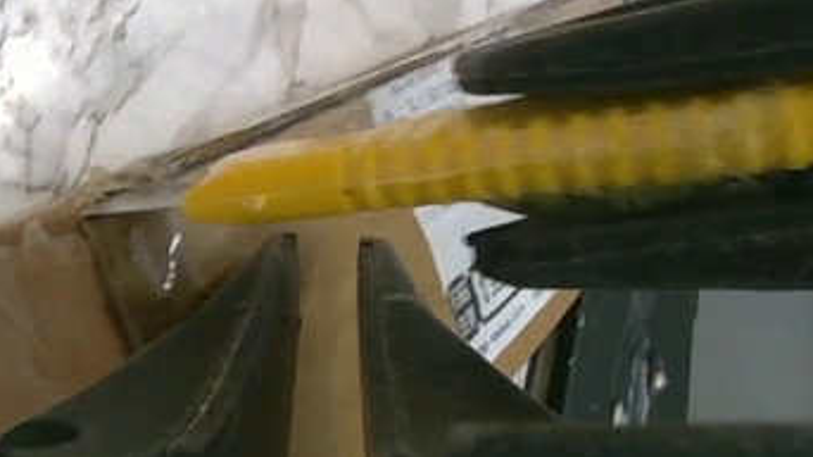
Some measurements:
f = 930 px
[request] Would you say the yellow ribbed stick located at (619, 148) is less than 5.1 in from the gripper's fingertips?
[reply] yep
